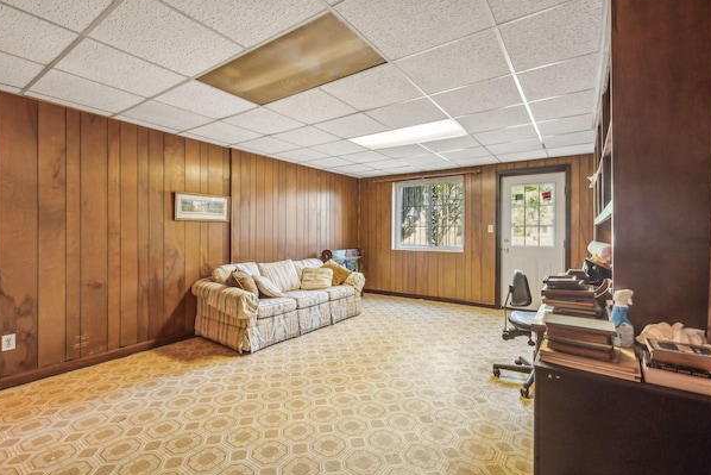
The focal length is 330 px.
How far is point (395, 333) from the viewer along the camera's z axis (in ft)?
13.9

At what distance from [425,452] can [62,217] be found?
357 cm

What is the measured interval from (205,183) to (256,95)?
1879 millimetres

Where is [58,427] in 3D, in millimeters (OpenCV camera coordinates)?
(-1944, 1243, 2129)

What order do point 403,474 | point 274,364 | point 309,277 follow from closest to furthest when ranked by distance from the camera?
point 403,474, point 274,364, point 309,277

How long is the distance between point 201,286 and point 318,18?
10.5 feet

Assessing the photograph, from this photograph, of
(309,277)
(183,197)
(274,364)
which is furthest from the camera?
(309,277)

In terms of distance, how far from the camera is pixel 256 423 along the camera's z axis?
2221 mm

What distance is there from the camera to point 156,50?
2.03m

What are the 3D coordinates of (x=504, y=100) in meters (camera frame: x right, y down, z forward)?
(1.26, -1.16, 2.87)

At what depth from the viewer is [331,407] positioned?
7.98 feet

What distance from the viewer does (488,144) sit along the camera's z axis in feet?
14.2

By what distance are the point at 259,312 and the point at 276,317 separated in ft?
0.83

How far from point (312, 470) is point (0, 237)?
3089mm

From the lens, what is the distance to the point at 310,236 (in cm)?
586

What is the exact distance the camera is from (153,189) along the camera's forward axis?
368 centimetres

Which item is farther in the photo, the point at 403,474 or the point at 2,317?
the point at 2,317

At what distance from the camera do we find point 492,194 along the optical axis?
5.59 metres

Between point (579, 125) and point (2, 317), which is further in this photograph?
point (579, 125)

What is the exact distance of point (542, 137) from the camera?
13.3 feet

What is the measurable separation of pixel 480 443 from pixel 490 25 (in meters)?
2.40

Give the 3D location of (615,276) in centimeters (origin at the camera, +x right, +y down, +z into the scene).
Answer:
(108, 16, 142)

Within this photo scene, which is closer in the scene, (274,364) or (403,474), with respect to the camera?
(403,474)
